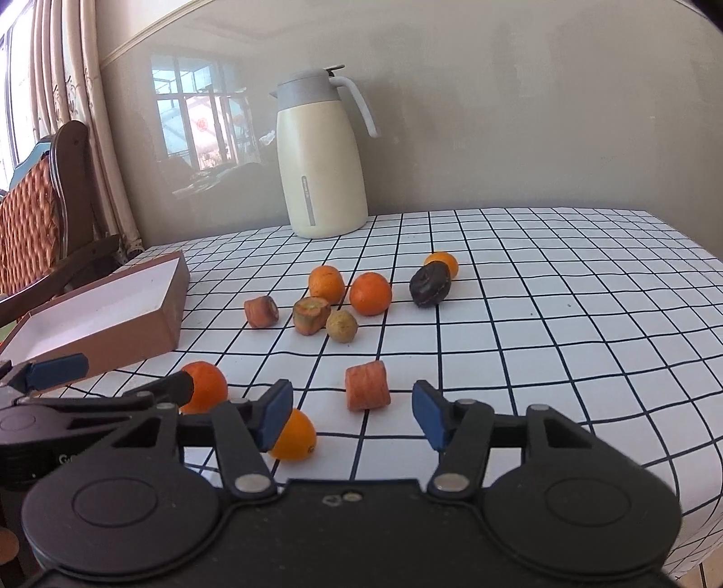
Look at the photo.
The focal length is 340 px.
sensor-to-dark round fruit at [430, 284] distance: 29 cm
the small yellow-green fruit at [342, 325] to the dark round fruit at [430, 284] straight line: 9 cm
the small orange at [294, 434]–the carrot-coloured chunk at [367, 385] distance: 5 cm
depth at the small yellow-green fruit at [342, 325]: 26 cm
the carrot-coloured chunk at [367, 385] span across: 3 cm
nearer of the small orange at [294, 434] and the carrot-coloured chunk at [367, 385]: The small orange
